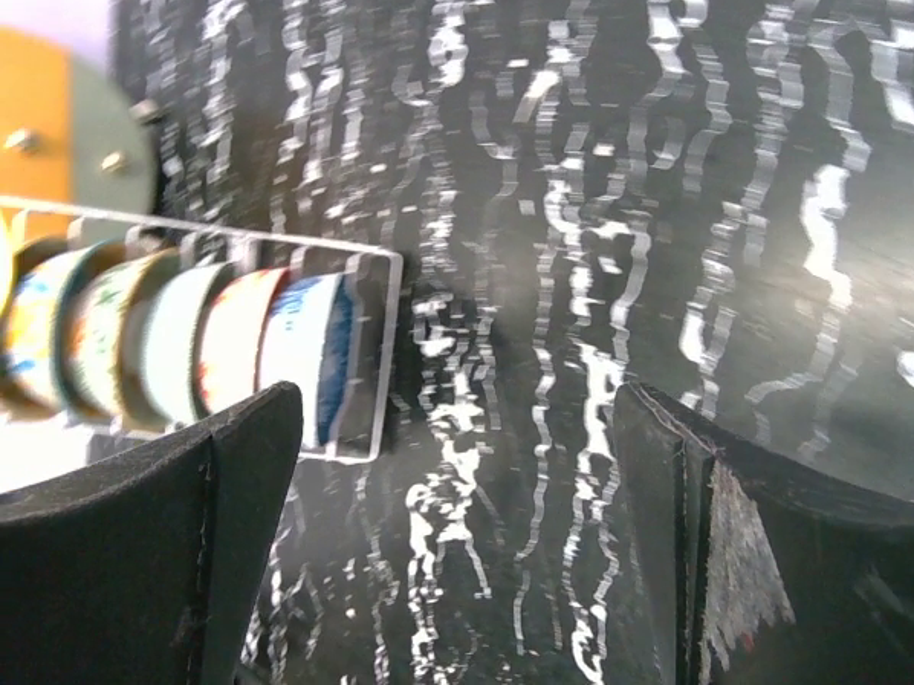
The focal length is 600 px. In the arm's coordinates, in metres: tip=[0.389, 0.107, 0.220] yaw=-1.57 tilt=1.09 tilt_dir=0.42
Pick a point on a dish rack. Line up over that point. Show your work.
Dish rack: pixel (372, 268)
Going straight down, the gripper lands at: (705, 377)
Error right in the image ~ -0.248 m
Error up in the image ~ 0.079 m
Image right, in the arm's axes = (cos(yaw), sin(yaw)) = (cos(-1.57), sin(-1.57)) = (0.001, -1.000)
Image up, in the arm's axes = (-sin(yaw), cos(yaw)) = (1.000, 0.001)
Move = error right * image right + error up * image up = -0.248 * (0.001, -1.000) + 0.079 * (1.000, 0.001) = (0.079, 0.248) m
Target = tip + move = (0.389, 0.107) + (0.079, 0.248) = (0.468, 0.355) m
Distance to move = sqrt(0.079**2 + 0.248**2) = 0.260 m
Lined up to begin with (within 0.02 m)? 0.260 >= 0.02, so no
